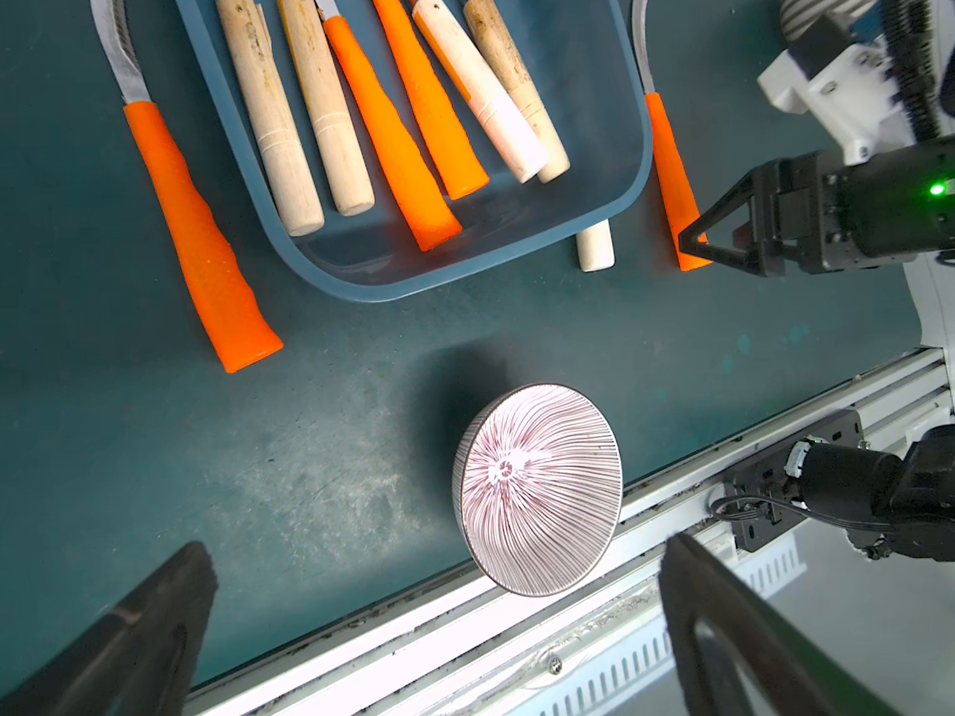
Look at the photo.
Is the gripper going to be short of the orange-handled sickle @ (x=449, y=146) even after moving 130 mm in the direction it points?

yes

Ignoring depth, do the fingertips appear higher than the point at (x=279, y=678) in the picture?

yes

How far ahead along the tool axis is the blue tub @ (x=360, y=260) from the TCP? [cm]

19.6

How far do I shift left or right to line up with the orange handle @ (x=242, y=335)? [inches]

left by 3.8

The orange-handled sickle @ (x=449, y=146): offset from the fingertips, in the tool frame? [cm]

right by 1.8, up by 6.5 and forward by 23.5

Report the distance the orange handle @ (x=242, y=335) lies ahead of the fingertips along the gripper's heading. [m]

0.143

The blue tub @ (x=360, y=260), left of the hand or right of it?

left

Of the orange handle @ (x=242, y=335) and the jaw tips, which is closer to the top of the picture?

the orange handle @ (x=242, y=335)

